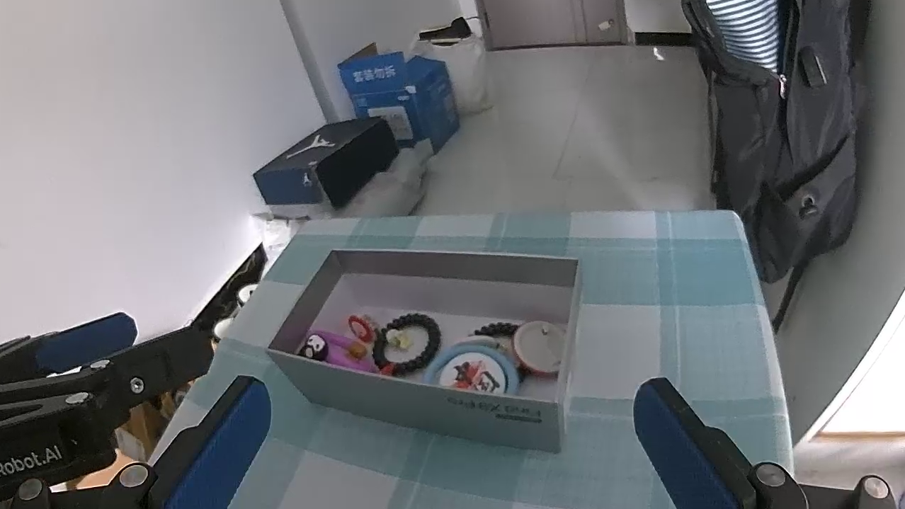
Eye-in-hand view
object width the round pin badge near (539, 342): 0.033 m
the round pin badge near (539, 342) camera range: 0.272 m
